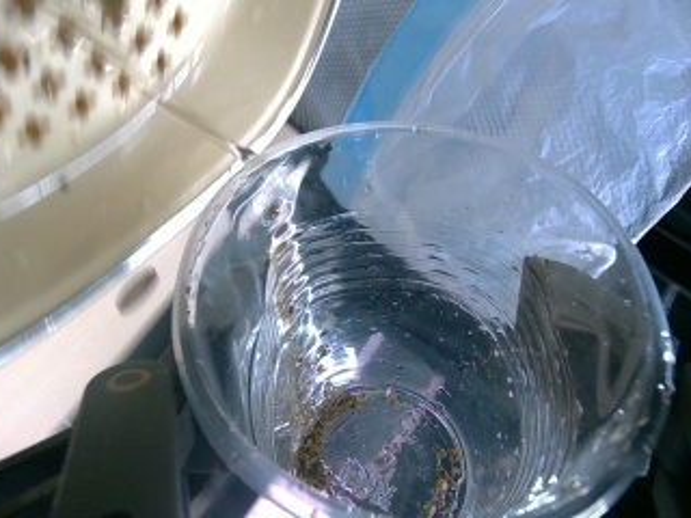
> Of the two, the spot at pixel [87, 339] and the spot at pixel [612, 119], which is closest to the camera?
1) the spot at pixel [612, 119] 2) the spot at pixel [87, 339]
1
> How far from the camera would you say the spot at pixel [419, 229] is?
1) 144 mm 2) 308 mm
1
> From where this photo was taken, how far away is the spot at pixel [240, 158]?
1) 82 mm 2) 248 mm 3) 143 mm
3
> The spot at pixel [255, 78] is how far from the camera?
1) 235 mm 2) 143 mm 3) 388 mm 4) 641 mm
2
